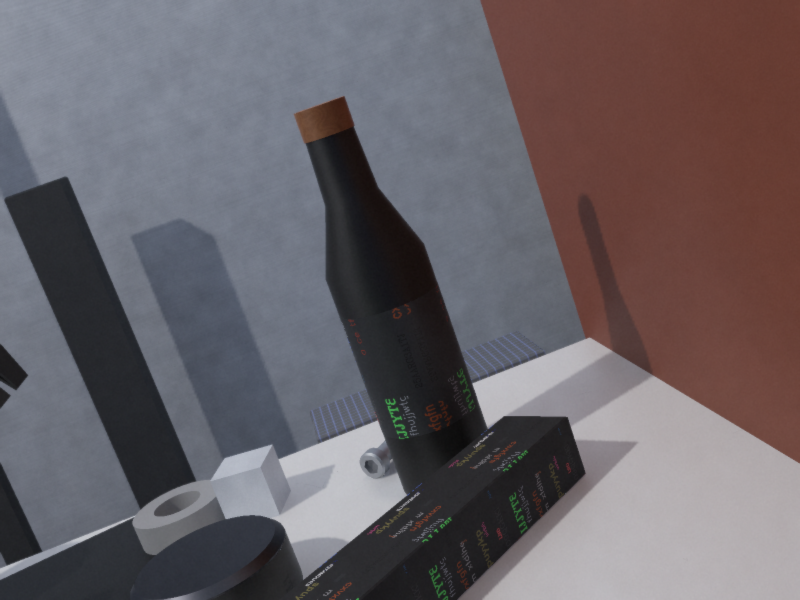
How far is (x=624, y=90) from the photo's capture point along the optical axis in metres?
0.512

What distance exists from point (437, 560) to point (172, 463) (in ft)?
6.498

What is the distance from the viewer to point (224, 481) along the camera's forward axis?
622 millimetres

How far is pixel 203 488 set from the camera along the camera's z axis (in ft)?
2.166

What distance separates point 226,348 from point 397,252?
2.359 metres

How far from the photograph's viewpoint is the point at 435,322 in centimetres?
55.5

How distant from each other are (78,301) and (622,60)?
192.9 centimetres

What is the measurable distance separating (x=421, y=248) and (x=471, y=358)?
1.520 meters

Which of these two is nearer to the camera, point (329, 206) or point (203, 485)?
point (329, 206)

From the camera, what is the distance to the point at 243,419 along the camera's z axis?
2.887m

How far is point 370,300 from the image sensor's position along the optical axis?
1.781 feet

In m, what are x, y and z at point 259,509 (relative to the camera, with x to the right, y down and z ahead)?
(-0.089, 0.132, 0.625)

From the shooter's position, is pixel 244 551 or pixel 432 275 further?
pixel 432 275

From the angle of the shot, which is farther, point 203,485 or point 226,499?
point 203,485

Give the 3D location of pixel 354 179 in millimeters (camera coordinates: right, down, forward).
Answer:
(-25, -66, 542)

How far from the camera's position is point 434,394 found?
1.825ft

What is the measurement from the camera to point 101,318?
7.379ft

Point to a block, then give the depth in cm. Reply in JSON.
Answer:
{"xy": [251, 484], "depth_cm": 62.1}
